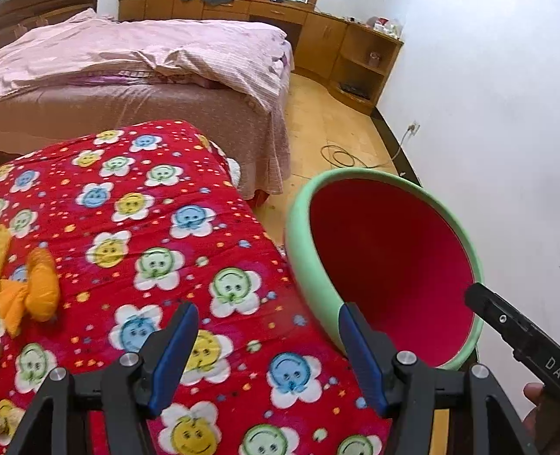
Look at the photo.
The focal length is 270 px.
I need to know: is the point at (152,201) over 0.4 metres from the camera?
No

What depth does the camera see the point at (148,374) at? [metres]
0.062 metres

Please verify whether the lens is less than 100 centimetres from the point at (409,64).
No

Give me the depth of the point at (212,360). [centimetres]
14.5 centimetres

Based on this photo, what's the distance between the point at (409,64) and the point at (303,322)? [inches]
85.1 inches

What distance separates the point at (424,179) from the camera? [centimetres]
131.1 centimetres

